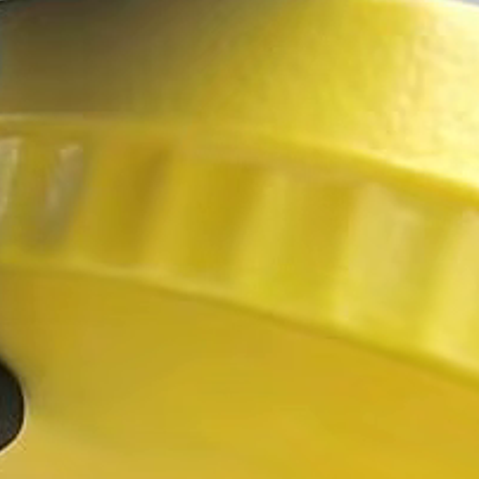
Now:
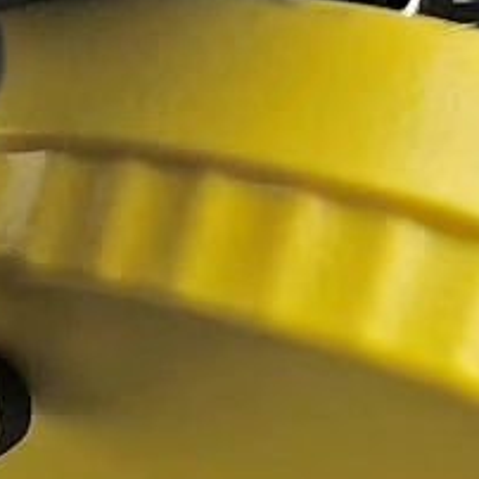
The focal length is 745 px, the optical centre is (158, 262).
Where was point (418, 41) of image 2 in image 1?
moved
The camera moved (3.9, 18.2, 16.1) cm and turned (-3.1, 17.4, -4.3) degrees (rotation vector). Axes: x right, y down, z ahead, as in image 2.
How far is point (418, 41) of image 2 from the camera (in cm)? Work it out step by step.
Same point in image 1: it moved, so can't triangulate
Depth by eye ≈ 7.9 cm
